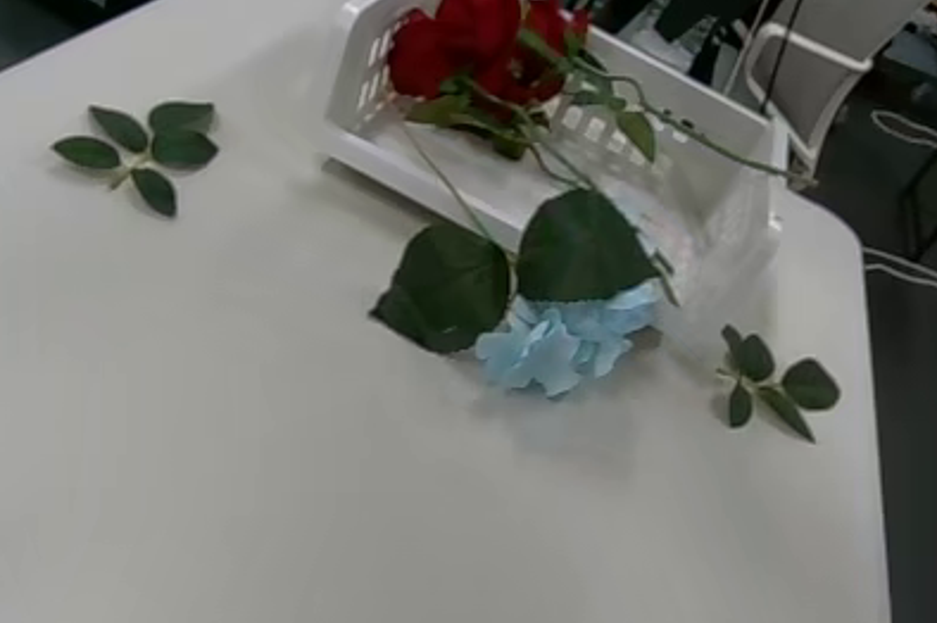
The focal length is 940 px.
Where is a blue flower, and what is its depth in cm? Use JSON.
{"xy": [550, 348], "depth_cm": 61.4}
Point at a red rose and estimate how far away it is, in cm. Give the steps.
Pixel: (419, 58)
Endpoints: (400, 92), (439, 30)
Apparent size = √((439 − 400)² + (92 − 30)²) = 73 px
Actual size ≈ 6.3 cm
Depth = focal length × actual size ÷ apparent size = 940 × 6.3 ÷ 73 = 81.1 cm
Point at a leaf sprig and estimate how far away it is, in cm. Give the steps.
Pixel: (174, 136)
Endpoints: (96, 107), (196, 168)
Apparent size = √((196 − 96)² + (168 − 107)²) = 117 px
Actual size ≈ 8.6 cm
Depth = focal length × actual size ÷ apparent size = 940 × 8.6 ÷ 117 = 69.1 cm
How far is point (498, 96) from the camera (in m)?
0.823
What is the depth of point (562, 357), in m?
0.622
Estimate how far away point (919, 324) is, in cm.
266.5
